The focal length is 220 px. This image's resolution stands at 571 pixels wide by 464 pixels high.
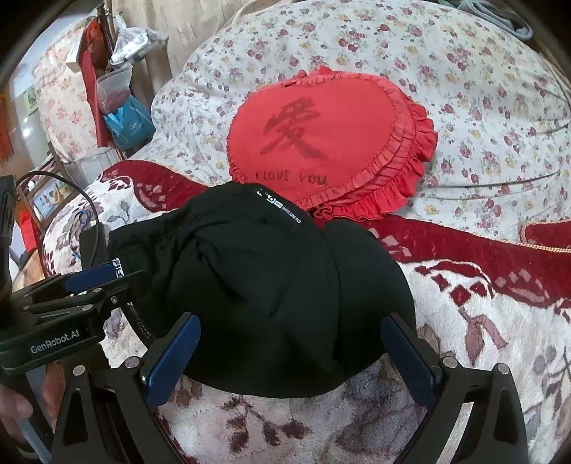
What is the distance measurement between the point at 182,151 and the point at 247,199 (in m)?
0.433

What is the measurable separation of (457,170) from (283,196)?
13.79 inches

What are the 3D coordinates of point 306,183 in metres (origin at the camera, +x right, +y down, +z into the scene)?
(0.030, -0.111, 0.340)

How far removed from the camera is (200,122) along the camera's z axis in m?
0.550

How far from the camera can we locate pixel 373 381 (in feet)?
0.514

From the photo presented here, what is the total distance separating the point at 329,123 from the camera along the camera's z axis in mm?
309

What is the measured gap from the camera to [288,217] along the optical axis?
0.989 ft

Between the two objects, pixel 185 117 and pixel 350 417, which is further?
pixel 185 117

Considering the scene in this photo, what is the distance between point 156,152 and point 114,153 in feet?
2.388

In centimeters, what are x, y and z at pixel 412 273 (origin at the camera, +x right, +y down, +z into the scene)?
(14.7, 2.4, 22.8)

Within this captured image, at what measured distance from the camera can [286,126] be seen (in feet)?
1.104

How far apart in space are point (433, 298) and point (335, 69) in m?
0.484

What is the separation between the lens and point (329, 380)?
156 millimetres

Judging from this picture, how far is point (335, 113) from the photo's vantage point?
12.00 inches

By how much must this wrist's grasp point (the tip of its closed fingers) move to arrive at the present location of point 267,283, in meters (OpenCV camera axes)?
(-0.020, -0.007, 0.085)

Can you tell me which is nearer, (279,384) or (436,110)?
(279,384)

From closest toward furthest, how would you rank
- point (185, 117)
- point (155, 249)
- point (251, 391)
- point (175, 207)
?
1. point (251, 391)
2. point (155, 249)
3. point (175, 207)
4. point (185, 117)

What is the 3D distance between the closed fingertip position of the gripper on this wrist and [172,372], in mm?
75

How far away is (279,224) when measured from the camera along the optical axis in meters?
0.294

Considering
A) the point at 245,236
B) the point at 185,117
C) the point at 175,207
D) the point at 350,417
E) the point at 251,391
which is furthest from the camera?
the point at 185,117

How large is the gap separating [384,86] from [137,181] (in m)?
0.614

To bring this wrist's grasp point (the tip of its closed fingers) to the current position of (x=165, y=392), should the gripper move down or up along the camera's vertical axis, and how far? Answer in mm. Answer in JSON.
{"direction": "down", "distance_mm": 19}

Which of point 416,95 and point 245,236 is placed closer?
point 245,236

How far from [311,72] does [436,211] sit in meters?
0.409

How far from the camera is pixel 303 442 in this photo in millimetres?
134

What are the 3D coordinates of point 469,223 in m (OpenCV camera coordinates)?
(0.365, -0.059, 0.327)

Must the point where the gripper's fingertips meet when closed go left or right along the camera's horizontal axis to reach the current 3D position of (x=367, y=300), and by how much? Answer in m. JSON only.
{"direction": "right", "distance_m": 0.061}
